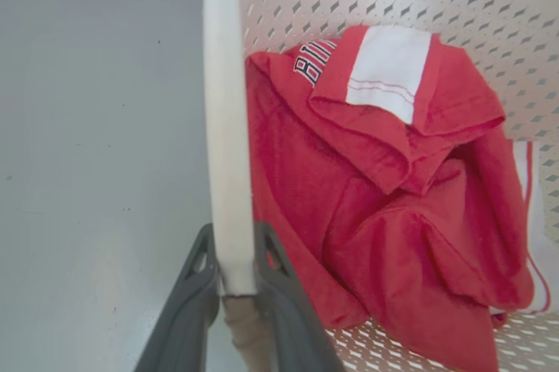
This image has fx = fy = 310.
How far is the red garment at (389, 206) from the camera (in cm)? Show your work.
Real size ≈ 17.8 cm
Opposite edges: (372, 27), (403, 344)
Apparent size = √((403 − 372)² + (344 − 27)²) = 319 px
Distance = focal length × real size / apparent size = 310 × 17.8 / 319 = 17.3 cm
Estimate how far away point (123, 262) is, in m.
0.20
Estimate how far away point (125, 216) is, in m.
0.21
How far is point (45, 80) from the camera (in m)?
0.21
